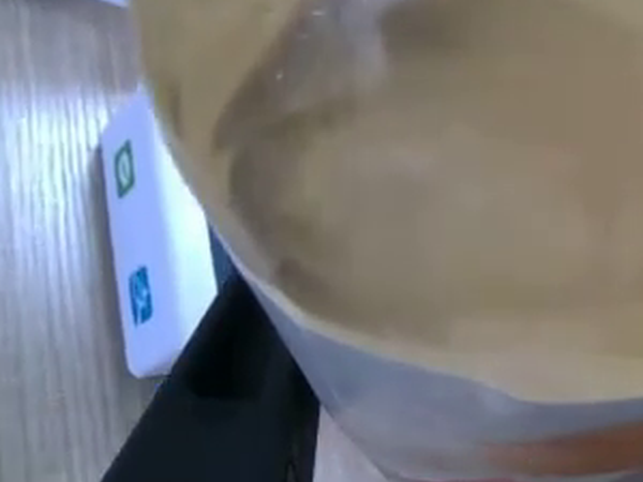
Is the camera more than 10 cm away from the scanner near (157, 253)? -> yes
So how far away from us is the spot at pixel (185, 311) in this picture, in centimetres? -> roughly 23.9 cm
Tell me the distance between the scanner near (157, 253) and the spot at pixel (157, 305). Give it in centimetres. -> roughly 1.7 cm
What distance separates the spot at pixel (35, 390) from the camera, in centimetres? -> roughly 25.9 cm
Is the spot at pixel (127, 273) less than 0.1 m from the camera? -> no
